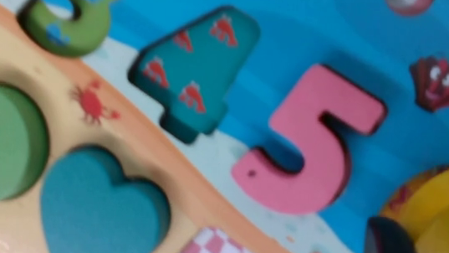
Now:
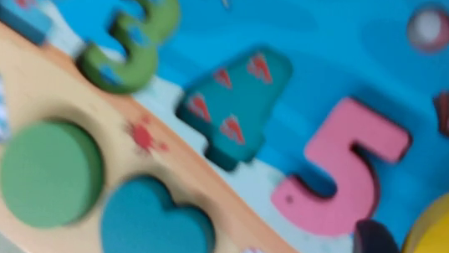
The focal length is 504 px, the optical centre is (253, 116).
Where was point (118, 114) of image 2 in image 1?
[65, 78]
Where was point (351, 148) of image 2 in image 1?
[321, 119]
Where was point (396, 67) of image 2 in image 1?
[372, 32]
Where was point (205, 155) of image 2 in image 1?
[161, 125]
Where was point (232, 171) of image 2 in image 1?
[191, 143]
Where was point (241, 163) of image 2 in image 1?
[201, 135]
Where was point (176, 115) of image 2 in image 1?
[130, 80]
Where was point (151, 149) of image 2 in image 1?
[101, 117]
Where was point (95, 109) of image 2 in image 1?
[40, 72]
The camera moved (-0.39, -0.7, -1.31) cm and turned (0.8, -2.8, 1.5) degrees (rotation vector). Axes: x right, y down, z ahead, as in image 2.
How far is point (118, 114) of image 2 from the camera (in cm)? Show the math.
In image 1: (65, 78)
Lens distortion: small
Corrected for the turn = (65, 78) rotated by (-0.8, 2.8, -1.5) degrees = (92, 90)
Shift in x = 92 − 118 = -26 px
Pixels from centre = 92 − 253 = -161 px
Depth = (focal length × move right − pixels from centre × move ahead) / shift = (504 × (-0.39) − (-161) × (-1.31)) / (-26) = (-196.56 − 210.91) / (-26) = -407.47 / (-26) = 15.7 cm
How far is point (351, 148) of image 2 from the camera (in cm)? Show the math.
In image 1: (321, 119)
Lens distortion: small
Corrected for the turn = (321, 119) rotated by (-0.8, 2.8, -1.5) degrees = (346, 124)
Shift in y = 124 − 148 = -24 px
Pixels from centre = 124 − 116 = 8 px
Depth = (focal length × move down − pixels from centre × move ahead) / shift = (504 × (-0.7) − 8 × (-1.31)) / (-24) = (-352.8 − (-10.48)) / (-24) = -342.32 / (-24) = 14.3 cm
